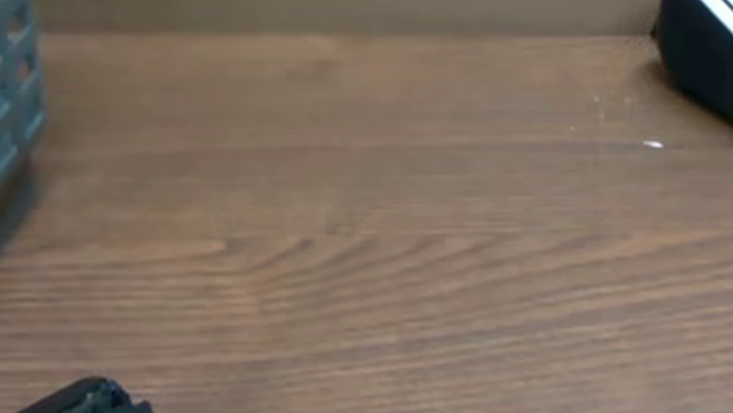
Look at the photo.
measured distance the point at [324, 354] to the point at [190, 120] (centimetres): 22.0
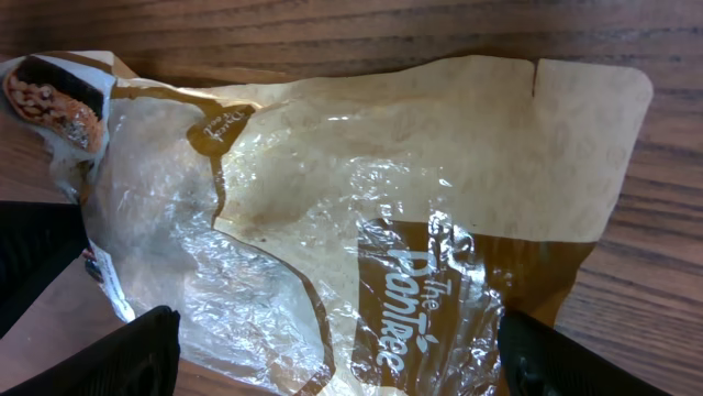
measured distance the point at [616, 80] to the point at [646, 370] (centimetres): 9.4
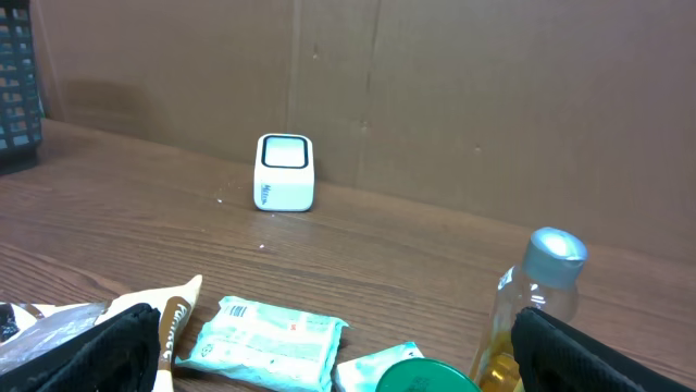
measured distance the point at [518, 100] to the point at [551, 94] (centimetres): 4.4
